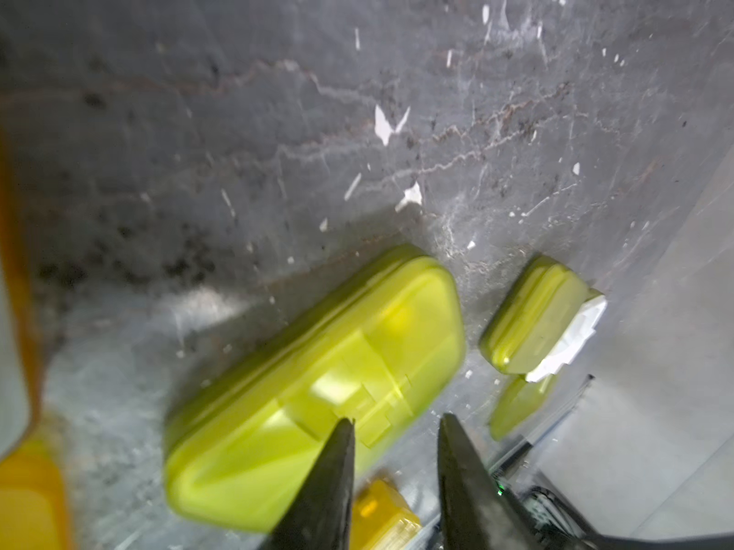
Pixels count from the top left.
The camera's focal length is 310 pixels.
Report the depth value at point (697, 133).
~23.3 cm.
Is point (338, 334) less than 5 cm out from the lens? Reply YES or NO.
NO.
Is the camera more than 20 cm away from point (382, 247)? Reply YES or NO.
NO.
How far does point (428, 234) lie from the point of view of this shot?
~11.2 cm.
